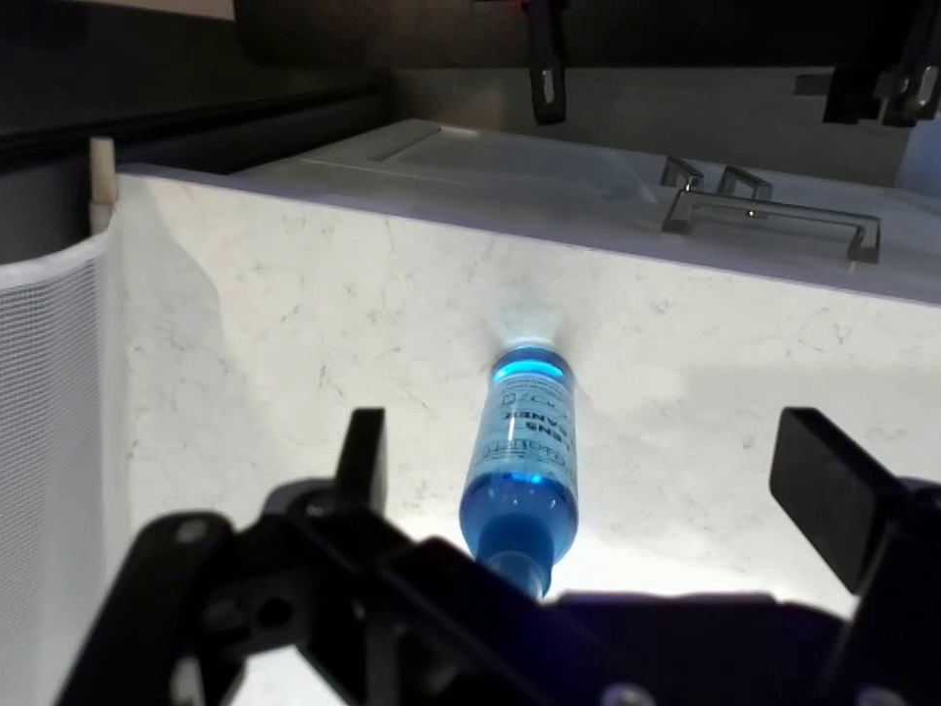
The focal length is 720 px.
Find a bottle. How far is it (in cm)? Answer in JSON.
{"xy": [518, 506], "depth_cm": 26.5}
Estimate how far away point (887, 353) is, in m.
0.38
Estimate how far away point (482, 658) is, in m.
0.08
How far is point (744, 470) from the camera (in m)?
0.41
